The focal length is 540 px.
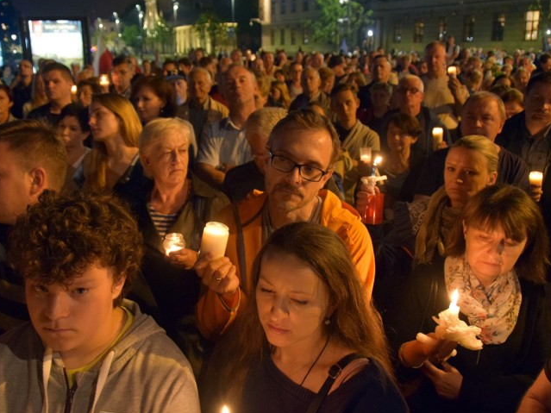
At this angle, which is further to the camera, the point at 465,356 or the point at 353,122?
the point at 353,122

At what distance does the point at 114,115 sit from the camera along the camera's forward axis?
4.53 meters

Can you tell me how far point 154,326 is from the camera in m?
1.99

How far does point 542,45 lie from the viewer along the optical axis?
41.0 meters

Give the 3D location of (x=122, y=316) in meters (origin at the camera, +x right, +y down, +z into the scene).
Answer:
(-0.57, 0.41, 1.97)

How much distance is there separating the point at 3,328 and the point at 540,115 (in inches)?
193

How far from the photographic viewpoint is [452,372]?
8.46ft

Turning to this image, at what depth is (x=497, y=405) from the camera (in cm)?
259

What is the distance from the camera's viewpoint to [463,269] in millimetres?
2842

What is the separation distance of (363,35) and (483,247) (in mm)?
59845

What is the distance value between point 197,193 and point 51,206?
1.61m

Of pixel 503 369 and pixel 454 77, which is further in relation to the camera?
pixel 454 77

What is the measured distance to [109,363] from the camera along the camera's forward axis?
1.82 m

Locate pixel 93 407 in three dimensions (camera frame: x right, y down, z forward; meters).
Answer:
(-0.60, 0.66, 1.75)

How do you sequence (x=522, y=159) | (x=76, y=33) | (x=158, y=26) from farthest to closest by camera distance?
(x=158, y=26), (x=76, y=33), (x=522, y=159)

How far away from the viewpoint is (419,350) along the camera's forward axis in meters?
2.29

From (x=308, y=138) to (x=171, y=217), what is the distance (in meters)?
1.19

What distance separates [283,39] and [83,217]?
76.7 meters

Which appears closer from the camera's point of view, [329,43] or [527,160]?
[527,160]

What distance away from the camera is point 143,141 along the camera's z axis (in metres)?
3.47

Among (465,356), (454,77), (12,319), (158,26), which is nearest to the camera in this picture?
(12,319)

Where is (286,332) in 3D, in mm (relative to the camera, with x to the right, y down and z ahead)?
(38, 438, 1897)

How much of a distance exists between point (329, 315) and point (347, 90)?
4635 mm
